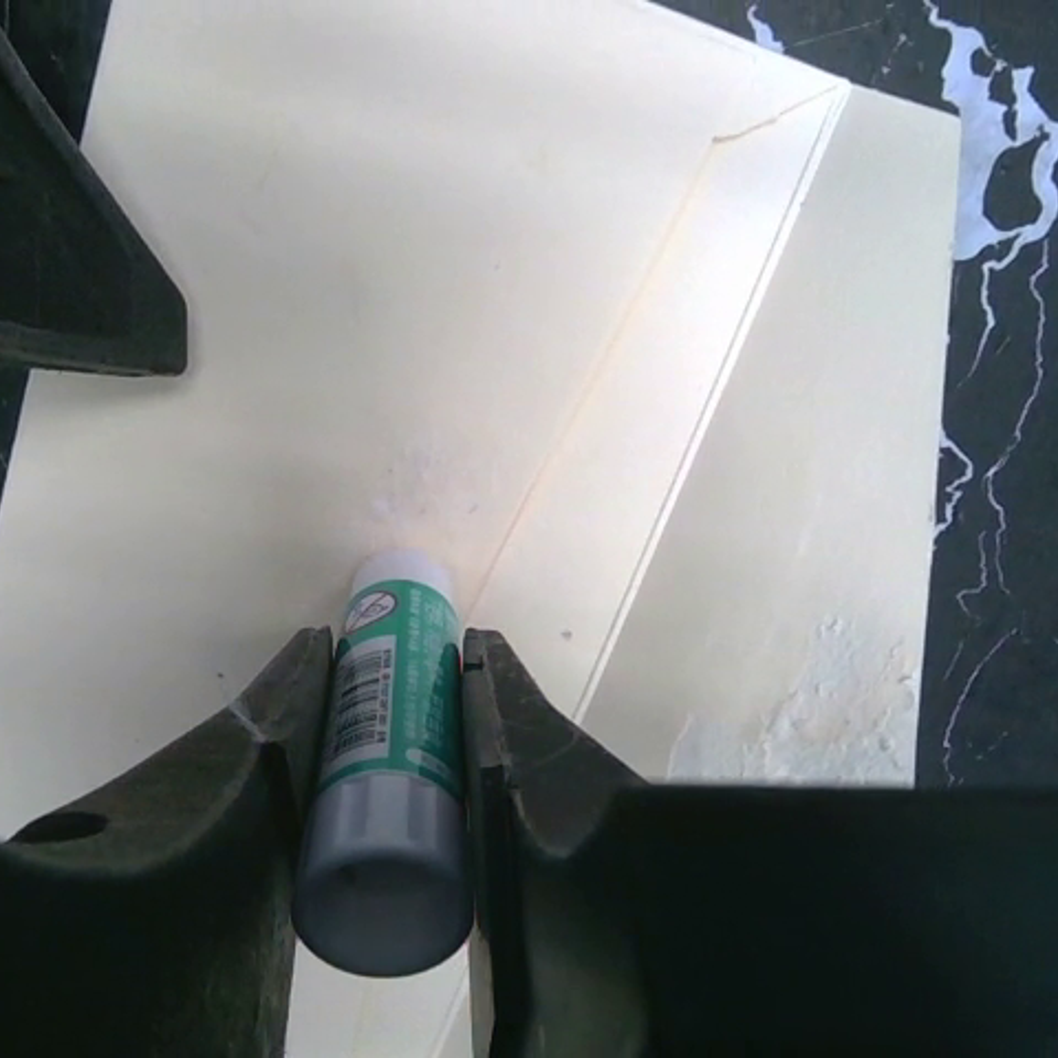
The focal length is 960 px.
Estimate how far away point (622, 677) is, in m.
0.18
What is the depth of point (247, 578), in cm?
17.0
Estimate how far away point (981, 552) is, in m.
0.17
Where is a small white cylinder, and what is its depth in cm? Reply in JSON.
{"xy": [384, 887], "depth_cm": 10.0}
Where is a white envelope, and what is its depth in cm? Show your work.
Location: (468, 197)
Opposite edges: (23, 417), (935, 417)
Size in the image = 935 - 23 = 912 px
True size ≈ 15.6 cm
Depth = focal length · true size / size in the image = 960 · 15.6 / 912 = 16.4 cm
